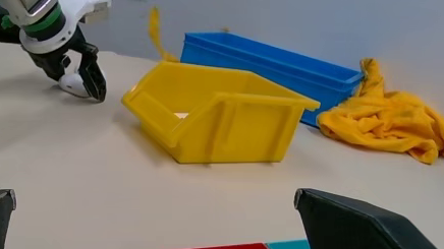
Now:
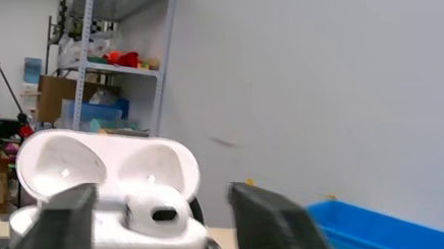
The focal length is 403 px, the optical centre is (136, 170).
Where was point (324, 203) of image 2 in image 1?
[217, 33]
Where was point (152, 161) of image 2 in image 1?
out of view
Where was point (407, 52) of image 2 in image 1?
out of view
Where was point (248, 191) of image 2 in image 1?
on the gripper
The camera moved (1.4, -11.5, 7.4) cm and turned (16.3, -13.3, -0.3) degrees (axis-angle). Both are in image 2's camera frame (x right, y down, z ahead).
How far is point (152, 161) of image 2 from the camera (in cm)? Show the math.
In image 1: out of view, so can't triangulate
Depth by eye ≈ 16.3 cm
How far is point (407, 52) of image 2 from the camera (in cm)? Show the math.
In image 1: out of view, so can't triangulate
Depth by eye ≈ 87.1 cm
